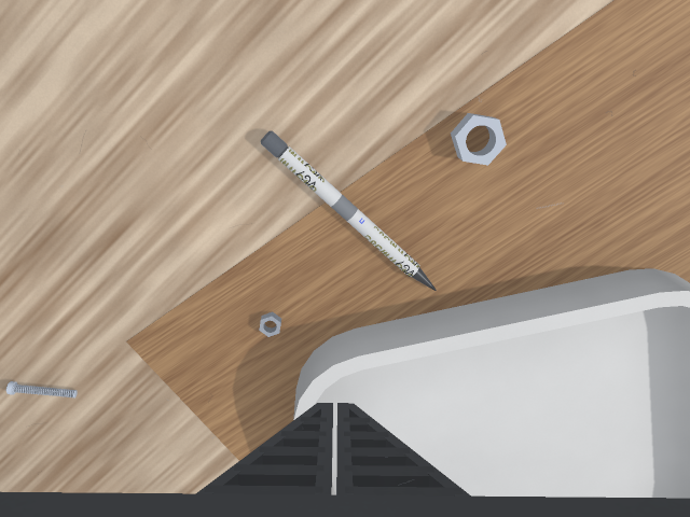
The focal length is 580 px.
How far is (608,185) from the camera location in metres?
0.262

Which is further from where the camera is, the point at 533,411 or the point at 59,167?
the point at 533,411

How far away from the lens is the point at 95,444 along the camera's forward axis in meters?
0.298

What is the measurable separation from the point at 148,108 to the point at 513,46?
155mm

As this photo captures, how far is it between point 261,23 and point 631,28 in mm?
152

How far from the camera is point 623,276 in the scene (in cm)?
27.1

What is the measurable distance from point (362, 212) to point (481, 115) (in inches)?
2.58

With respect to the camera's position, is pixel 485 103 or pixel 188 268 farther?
pixel 188 268

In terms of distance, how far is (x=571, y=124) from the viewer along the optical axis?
0.252 m

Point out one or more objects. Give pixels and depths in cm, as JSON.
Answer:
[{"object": "pen", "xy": [343, 207], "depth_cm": 25.3}, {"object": "nut", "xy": [270, 330], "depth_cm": 27.7}, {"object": "tray", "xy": [530, 389], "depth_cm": 29.2}, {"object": "bolt", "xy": [39, 390], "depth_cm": 28.2}]

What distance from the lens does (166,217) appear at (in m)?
0.260

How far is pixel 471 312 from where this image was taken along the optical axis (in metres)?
0.270

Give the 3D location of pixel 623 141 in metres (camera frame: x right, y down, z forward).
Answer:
(0.122, -0.051, 0.255)

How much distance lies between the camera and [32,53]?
0.772 ft

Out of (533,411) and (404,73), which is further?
(533,411)

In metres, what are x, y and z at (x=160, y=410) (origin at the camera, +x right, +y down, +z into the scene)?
(-0.093, 0.077, 0.293)

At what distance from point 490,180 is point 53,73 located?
0.623ft

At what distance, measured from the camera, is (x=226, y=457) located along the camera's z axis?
0.997ft
